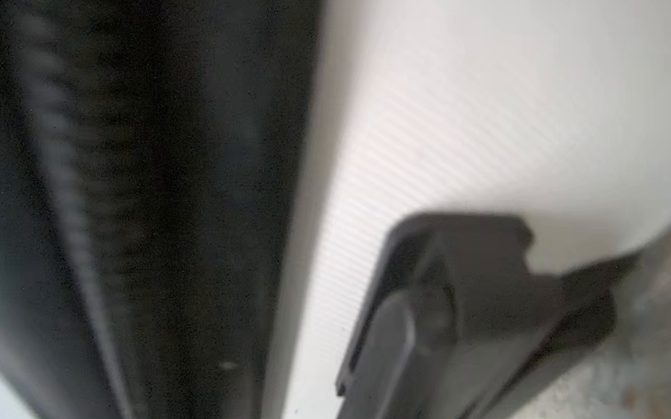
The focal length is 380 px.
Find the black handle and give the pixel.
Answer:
(392, 362)

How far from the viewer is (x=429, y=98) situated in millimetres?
49

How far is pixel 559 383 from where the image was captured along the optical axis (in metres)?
0.11

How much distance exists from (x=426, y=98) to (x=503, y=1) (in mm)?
13

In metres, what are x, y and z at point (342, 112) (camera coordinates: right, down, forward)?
(0.001, -0.011, 0.050)

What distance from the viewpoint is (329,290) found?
6.5cm

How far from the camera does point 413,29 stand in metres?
0.05

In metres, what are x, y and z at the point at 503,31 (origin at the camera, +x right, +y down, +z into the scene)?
(0.021, -0.020, 0.048)

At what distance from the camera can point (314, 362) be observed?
75mm

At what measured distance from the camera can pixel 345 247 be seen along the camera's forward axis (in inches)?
2.34

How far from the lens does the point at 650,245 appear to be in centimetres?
8.6

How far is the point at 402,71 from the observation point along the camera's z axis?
0.157 ft
